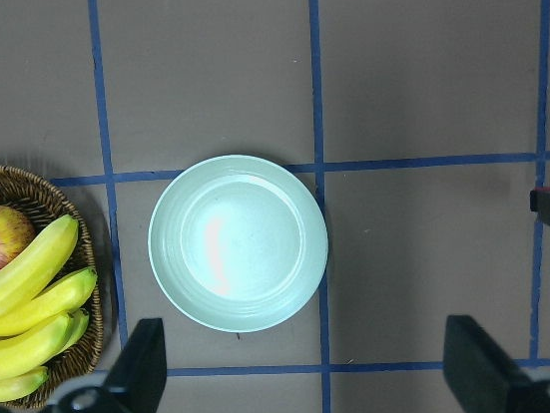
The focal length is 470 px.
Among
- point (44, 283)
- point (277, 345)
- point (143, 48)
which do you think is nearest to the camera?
point (44, 283)

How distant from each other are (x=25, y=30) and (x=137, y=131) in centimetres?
16.5

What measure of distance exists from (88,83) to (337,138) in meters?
0.284

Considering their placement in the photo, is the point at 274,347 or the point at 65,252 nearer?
the point at 65,252

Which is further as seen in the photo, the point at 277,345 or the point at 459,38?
the point at 277,345

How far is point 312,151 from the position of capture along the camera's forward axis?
20.40 inches

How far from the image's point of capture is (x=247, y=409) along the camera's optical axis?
0.558 meters

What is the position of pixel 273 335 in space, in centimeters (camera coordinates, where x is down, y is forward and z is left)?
(15.2, 54.5, 0.2)

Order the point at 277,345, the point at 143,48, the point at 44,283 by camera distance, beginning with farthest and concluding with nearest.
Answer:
1. the point at 277,345
2. the point at 143,48
3. the point at 44,283

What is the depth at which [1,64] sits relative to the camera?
1.707 feet

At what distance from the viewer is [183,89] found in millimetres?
516

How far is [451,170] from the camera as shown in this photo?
515 millimetres

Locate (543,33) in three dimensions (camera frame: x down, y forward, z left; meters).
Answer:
(-0.182, 0.494, -0.282)

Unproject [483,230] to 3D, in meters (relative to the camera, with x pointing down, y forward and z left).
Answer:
(0.027, 0.521, -0.232)

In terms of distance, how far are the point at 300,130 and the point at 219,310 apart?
222 millimetres

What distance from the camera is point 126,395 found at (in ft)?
0.356

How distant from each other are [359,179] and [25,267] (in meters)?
0.360

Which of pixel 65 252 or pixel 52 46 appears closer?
pixel 65 252

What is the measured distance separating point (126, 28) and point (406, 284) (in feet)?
1.387

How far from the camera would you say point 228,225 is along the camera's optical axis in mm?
525

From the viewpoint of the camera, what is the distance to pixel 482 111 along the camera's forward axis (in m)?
0.506

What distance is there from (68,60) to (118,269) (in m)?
0.242

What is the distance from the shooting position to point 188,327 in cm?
54.8
